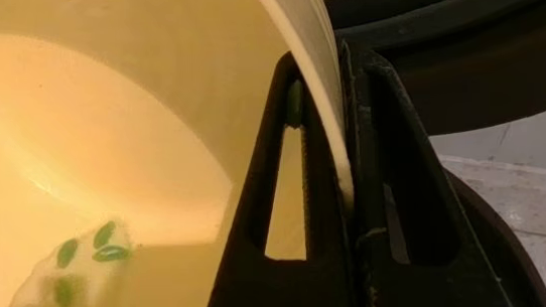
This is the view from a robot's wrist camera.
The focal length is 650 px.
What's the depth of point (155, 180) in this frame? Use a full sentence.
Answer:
The z-distance from the camera to point (155, 180) is 0.199 metres.
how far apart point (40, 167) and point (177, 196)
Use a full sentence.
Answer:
In the real scene, point (40, 167) and point (177, 196) are separated by 0.046 metres, point to point.
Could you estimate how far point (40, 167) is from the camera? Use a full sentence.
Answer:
The depth of point (40, 167) is 0.206 metres.
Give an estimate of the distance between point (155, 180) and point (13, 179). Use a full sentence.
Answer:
The distance from point (155, 180) to point (13, 179) is 0.046 metres.
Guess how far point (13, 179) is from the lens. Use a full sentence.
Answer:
In camera coordinates, point (13, 179) has a depth of 0.204 metres.
